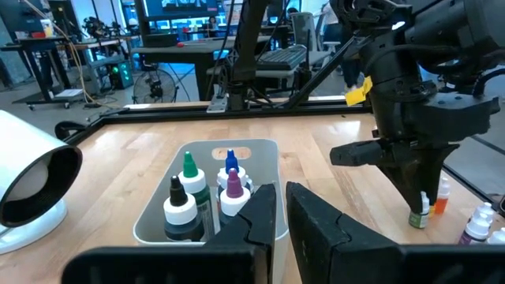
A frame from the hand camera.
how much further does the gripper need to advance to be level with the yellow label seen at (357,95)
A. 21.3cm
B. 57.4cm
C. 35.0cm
A. 21.3cm
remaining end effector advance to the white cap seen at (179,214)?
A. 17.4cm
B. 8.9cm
B. 8.9cm
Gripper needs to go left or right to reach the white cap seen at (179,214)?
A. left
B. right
A. left
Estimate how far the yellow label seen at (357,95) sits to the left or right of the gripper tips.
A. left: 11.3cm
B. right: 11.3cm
B. right: 11.3cm
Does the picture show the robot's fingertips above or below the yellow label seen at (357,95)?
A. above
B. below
B. below
